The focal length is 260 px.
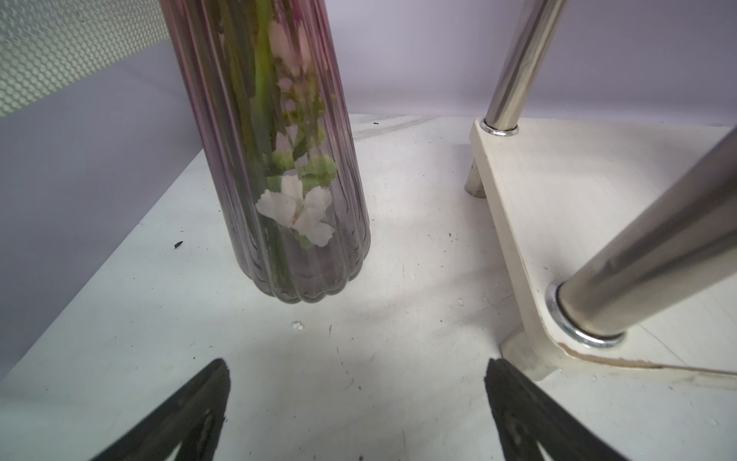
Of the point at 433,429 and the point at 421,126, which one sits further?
the point at 421,126

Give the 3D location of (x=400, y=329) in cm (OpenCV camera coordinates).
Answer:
(2.6, 6.6, 17.8)

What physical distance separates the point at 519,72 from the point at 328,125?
15.3cm

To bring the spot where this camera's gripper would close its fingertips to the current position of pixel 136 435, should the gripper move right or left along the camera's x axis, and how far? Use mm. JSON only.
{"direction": "left", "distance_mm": 53}

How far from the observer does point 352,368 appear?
6.42 inches

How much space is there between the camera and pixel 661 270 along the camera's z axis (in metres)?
0.078

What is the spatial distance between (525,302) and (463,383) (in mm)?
65

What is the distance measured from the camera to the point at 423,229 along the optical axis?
237 millimetres

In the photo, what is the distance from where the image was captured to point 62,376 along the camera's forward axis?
165 mm

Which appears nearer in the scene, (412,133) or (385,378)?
(385,378)

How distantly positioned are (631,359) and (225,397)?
15.6 centimetres

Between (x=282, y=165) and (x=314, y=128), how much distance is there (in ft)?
0.073

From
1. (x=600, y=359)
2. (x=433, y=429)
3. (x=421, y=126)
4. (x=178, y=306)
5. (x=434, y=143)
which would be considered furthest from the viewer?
(x=421, y=126)

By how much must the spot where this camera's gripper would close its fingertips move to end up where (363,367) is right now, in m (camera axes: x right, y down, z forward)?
(0.000, 0.032, 0.068)

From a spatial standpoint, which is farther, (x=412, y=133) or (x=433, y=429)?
(x=412, y=133)

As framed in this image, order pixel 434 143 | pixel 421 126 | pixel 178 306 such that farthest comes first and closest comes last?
1. pixel 421 126
2. pixel 434 143
3. pixel 178 306

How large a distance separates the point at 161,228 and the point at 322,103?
0.721 ft

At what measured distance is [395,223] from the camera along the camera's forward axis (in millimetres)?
243

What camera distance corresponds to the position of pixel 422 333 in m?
0.176

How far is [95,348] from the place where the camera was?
0.576 ft

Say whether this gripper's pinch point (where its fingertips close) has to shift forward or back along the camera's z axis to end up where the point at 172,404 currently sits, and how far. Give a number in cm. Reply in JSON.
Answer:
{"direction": "back", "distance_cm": 2.6}

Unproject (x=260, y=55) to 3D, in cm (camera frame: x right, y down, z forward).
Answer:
(-3.9, -6.1, 9.9)

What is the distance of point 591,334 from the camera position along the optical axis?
0.349 ft

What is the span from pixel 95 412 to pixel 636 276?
0.886ft

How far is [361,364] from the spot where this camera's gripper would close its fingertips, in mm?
76

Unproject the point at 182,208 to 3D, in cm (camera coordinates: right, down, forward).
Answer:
(-18.3, -1.8, 26.3)

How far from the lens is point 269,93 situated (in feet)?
0.352
